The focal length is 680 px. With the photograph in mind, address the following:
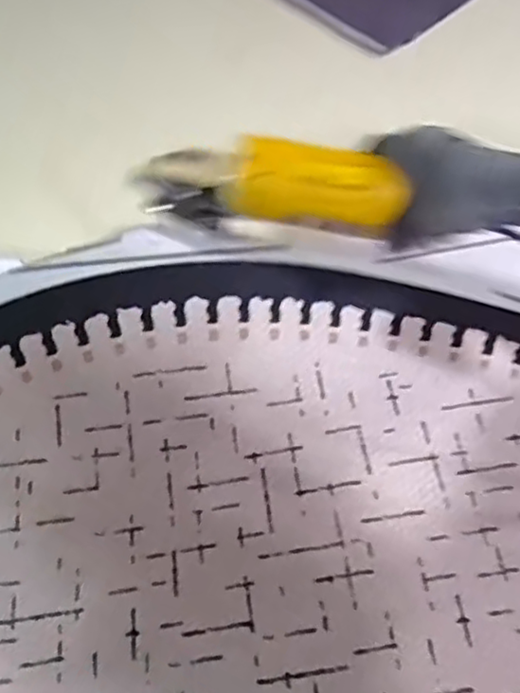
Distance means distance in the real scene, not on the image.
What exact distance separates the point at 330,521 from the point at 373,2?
3.379 feet

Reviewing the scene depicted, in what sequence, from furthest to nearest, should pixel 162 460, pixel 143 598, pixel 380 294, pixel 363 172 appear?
pixel 380 294, pixel 162 460, pixel 143 598, pixel 363 172

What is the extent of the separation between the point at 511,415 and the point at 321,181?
27.1 cm

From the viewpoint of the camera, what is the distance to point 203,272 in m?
0.611

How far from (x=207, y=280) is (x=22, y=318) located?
0.164m

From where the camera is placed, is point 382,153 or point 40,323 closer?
point 382,153

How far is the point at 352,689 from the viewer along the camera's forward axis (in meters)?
0.478

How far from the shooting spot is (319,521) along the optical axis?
54.3cm

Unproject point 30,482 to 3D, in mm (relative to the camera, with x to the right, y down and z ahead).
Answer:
(-190, 113, 572)

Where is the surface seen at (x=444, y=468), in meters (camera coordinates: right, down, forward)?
(0.153, 0.101, 0.561)

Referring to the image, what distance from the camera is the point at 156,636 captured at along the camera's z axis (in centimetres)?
50.7

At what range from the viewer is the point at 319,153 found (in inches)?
18.80

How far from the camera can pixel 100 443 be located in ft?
1.930

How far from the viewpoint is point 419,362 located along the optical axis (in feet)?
2.026

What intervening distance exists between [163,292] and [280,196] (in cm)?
16.9

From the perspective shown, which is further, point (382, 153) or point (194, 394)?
point (194, 394)

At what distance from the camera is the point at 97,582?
0.535 metres

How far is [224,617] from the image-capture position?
20.03 inches

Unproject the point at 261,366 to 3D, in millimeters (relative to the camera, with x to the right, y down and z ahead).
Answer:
(2, 18, 615)

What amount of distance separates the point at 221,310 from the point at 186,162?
6.17 inches

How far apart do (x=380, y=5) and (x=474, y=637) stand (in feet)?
3.625

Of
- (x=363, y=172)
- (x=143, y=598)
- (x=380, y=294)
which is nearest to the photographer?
(x=363, y=172)
